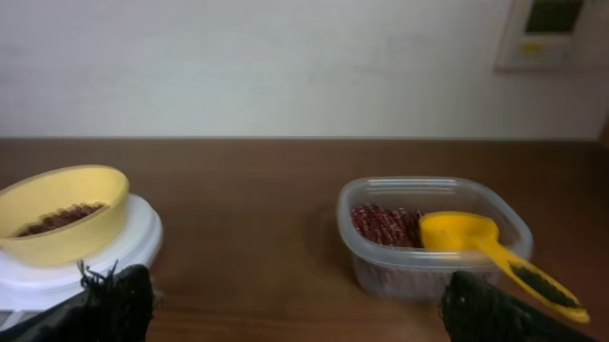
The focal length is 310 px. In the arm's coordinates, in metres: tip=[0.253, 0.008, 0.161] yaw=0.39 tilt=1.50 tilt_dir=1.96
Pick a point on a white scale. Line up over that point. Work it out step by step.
White scale: pixel (34, 288)
Spot straight below the gripper: below the image
Offset right in the image ≈ -0.236 m
Offset up in the image ≈ 0.118 m
Image right, in the arm's axes = (cos(yaw), sin(yaw)) = (cos(0.39), sin(0.39)) = (0.925, 0.380)
Image up, in the arm's axes = (-sin(yaw), cos(yaw)) = (-0.380, 0.925)
Move = offset right × image right + offset up × image up = -0.236 × (0.925, 0.380) + 0.118 × (-0.380, 0.925) = (-0.263, 0.019) m
Goal = tip + move = (0.253, 0.008) + (-0.263, 0.019) = (-0.010, 0.027) m
Length of the move = √((-0.263)² + 0.019²) = 0.264 m
Lined up before the move (within 0.02 m)? 0.264 ≥ 0.02, so no
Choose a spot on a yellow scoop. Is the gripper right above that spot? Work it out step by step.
Yellow scoop: pixel (453, 237)
Spot straight below the gripper: below the image
Offset right in the image ≈ 0.128 m
Offset up in the image ≈ 0.140 m
Image right, in the arm's axes = (cos(yaw), sin(yaw)) = (cos(0.39), sin(0.39)) = (0.925, 0.380)
Image up, in the arm's axes = (-sin(yaw), cos(yaw)) = (-0.380, 0.925)
Move = offset right × image right + offset up × image up = 0.128 × (0.925, 0.380) + 0.140 × (-0.380, 0.925) = (0.065, 0.178) m
Goal = tip + move = (0.253, 0.008) + (0.065, 0.178) = (0.318, 0.186) m
Length of the move = √(0.065² + 0.178²) = 0.189 m
Lined up (within 0.02 m)? 0.189 ≥ 0.02, so no
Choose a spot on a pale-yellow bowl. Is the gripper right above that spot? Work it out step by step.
Pale-yellow bowl: pixel (88, 184)
Spot straight below the gripper: below the image
Offset right in the image ≈ -0.245 m
Offset up in the image ≈ 0.228 m
Image right, in the arm's axes = (cos(yaw), sin(yaw)) = (cos(0.39), sin(0.39)) = (0.925, 0.380)
Image up, in the arm's axes = (-sin(yaw), cos(yaw)) = (-0.380, 0.925)
Move = offset right × image right + offset up × image up = -0.245 × (0.925, 0.380) + 0.228 × (-0.380, 0.925) = (-0.313, 0.118) m
Goal = tip + move = (0.253, 0.008) + (-0.313, 0.118) = (-0.060, 0.126) m
Length of the move = √((-0.313)² + 0.118²) = 0.335 m
Lined up (within 0.02 m)? 0.335 ≥ 0.02, so no
